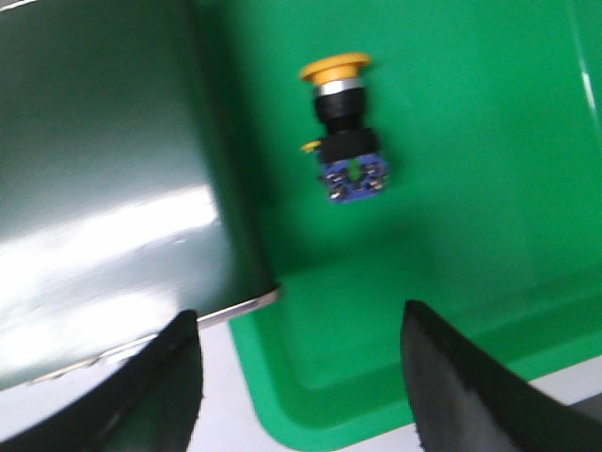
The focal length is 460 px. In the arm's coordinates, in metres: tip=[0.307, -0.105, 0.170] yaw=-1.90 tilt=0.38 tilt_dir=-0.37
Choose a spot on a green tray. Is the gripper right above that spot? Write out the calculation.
Green tray: at (451, 312)
Spot straight below the gripper: (303, 275)
Gap right in the image ≈ 0.089 m
Gap up in the image ≈ -0.025 m
Image right, in the arm's axes = (cos(yaw), sin(yaw)) = (cos(-1.90), sin(-1.90)) = (-0.323, -0.946)
Image up, in the arm's axes = (-sin(yaw), cos(yaw)) = (0.946, -0.323)
Move = gap right × image right + gap up × image up = 0.089 × (-0.323, -0.946) + (-0.025) × (0.946, -0.323) = (-0.052, -0.076) m
Goal = tip + move = (0.307, -0.105) + (-0.052, -0.076) = (0.255, -0.181) m
Distance to move = √((-0.052)² + (-0.076)²) = 0.092 m
Lined up (within 0.02 m)? 0.092 ≥ 0.02, so no
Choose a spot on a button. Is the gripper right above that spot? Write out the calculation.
Button: at (345, 135)
Spot straight below the gripper: (303, 275)
Gap right in the image ≈ 0.024 m
Gap up in the image ≈ 0.077 m
Image right, in the arm's axes = (cos(yaw), sin(yaw)) = (cos(-1.90), sin(-1.90)) = (-0.323, -0.946)
Image up, in the arm's axes = (-sin(yaw), cos(yaw)) = (0.946, -0.323)
Move = gap right × image right + gap up × image up = 0.024 × (-0.323, -0.946) + 0.077 × (0.946, -0.323) = (0.065, -0.048) m
Goal = tip + move = (0.307, -0.105) + (0.065, -0.048) = (0.372, -0.153) m
Distance to move = √(0.065² + (-0.048)²) = 0.081 m
Lined up (within 0.02 m)? 0.081 ≥ 0.02, so no
